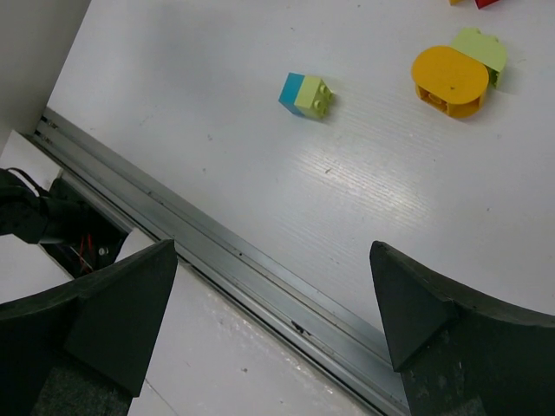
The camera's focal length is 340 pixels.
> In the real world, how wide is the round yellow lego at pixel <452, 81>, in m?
About 0.064 metres.
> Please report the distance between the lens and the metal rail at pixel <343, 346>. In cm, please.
About 31.6 centimetres.
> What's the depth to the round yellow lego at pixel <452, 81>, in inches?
About 10.8 inches.
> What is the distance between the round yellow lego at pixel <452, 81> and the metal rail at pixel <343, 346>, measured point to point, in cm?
About 24.9 centimetres.
